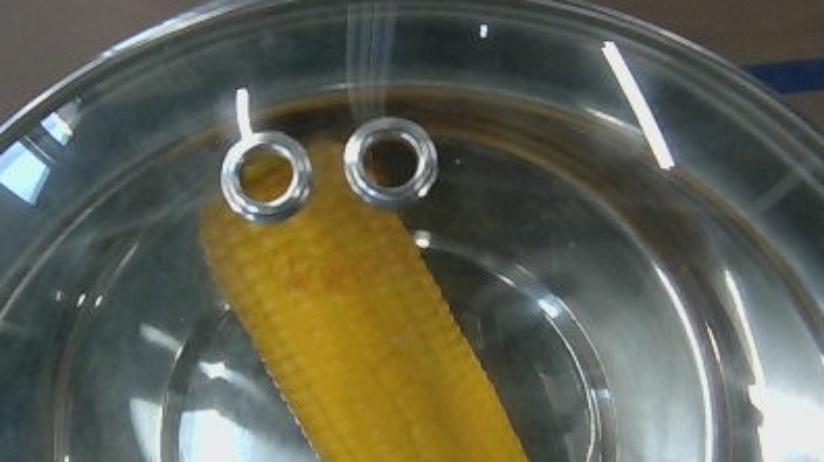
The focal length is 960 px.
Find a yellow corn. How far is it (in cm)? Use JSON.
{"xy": [331, 290], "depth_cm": 22.5}
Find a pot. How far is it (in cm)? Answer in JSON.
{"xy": [725, 348], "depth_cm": 25.6}
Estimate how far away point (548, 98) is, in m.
0.196
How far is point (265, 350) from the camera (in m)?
0.240
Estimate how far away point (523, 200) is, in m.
0.262
